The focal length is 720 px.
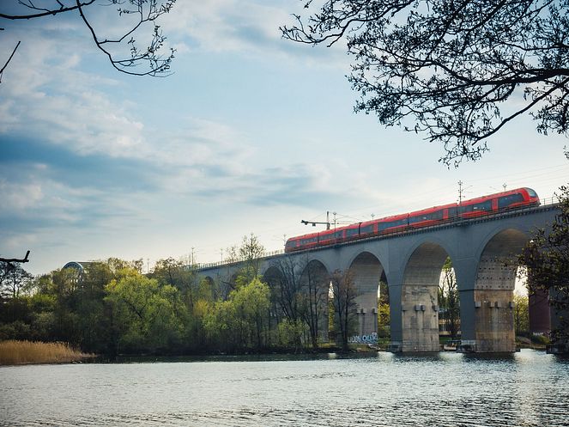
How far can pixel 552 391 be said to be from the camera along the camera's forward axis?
25089mm

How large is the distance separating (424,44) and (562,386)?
21.5 metres

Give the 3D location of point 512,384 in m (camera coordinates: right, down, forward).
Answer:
(8.97, 6.71, 28.20)

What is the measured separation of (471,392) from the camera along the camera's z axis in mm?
25114

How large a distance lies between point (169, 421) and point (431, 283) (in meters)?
55.0

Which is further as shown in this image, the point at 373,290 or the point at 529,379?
the point at 373,290

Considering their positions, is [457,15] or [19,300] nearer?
[457,15]

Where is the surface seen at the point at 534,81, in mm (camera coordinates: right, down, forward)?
(3090, -1635, 8876)

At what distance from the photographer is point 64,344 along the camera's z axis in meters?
59.0

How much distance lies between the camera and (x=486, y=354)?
59288 millimetres

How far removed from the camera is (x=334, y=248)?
256 ft

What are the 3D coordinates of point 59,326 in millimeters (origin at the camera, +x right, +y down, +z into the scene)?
(-19477, 9740, 61818)

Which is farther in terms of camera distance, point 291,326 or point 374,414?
point 291,326

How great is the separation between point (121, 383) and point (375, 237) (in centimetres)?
4370

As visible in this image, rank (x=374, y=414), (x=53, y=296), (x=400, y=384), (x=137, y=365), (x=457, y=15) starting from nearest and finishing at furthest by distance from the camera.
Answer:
(x=457, y=15), (x=374, y=414), (x=400, y=384), (x=137, y=365), (x=53, y=296)

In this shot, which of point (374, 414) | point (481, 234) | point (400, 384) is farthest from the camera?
point (481, 234)

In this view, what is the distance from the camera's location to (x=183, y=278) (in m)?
70.0

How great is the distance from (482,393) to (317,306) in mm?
55346

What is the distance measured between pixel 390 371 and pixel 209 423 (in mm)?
21784

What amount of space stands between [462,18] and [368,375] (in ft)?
90.6

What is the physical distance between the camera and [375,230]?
73700 millimetres

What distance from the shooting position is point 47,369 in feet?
147

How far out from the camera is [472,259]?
2407 inches
